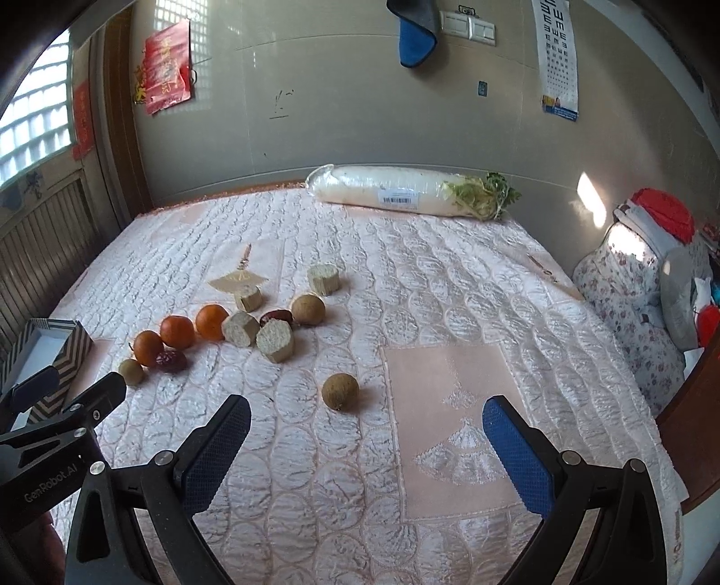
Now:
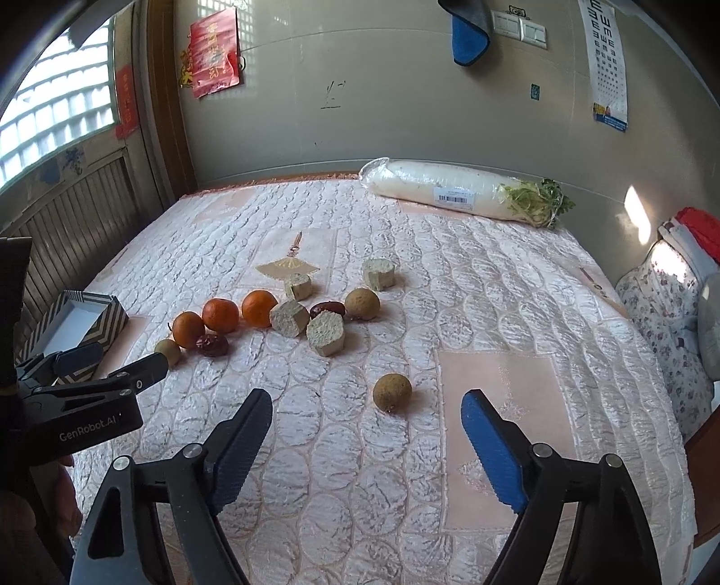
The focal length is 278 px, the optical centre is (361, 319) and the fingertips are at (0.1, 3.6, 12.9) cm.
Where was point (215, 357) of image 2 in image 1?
[175, 372]
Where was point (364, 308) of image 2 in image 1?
[310, 314]
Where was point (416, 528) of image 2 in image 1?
[378, 520]
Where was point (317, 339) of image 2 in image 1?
[267, 347]
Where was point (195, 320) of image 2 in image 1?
[153, 338]
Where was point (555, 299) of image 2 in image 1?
[502, 289]
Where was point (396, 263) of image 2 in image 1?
[341, 267]
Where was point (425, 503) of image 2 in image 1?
[383, 495]
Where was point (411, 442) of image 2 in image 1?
[364, 437]
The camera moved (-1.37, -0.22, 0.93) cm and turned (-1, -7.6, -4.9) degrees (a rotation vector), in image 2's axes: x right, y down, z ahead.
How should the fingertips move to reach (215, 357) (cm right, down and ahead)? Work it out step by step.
Same point in image 1: (175, 372)
Lens distortion: too large to triangulate
Depth ≈ 21.2 cm
Right of the camera ≈ -12.5 cm
Down from the camera ≈ 3.2 cm
From the fingertips = (right, down, depth) - fingertips = (-12.5, 3.2, 21.2) - (0.1, 3.6, 12.9) = (-12.6, -0.4, 8.3) cm
Between the fingers? no
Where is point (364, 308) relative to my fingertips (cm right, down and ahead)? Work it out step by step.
Same point in image 1: (310, 314)
Lens distortion: small
With the camera's turn undone = (310, 314) rotated by (1, 7.6, 4.9) degrees = (348, 307)
Parallax in x = 348 - 364 = -16 px
Pixels from centre = 348 - 361 = -13 px
Depth = (focal length * move right - pixels from centre * move ahead) / parallax = (278 * (-1.37) - (-13) * 0.93) / (-16) = (-380.86 - (-12.09)) / (-16) = -368.77 / (-16) = 23.0 cm
Right of the camera = (x - centre x) * depth / focal length = (364 - 361) * 23.0 / 278 = 0.2 cm
Down from the camera = (y - centre y) * depth / focal length = (308 - 319) * 23.0 / 278 = -0.9 cm
From the fingertips = (right, down, depth) - fingertips = (0.2, -0.9, 23.0) - (0.1, 3.6, 12.9) = (0.1, -4.5, 10.1) cm
Between the fingers? no
